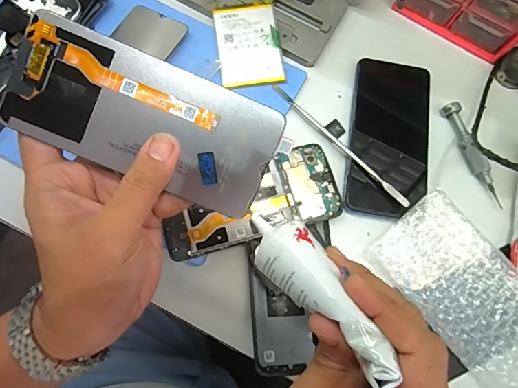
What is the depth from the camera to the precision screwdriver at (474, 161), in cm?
38.9
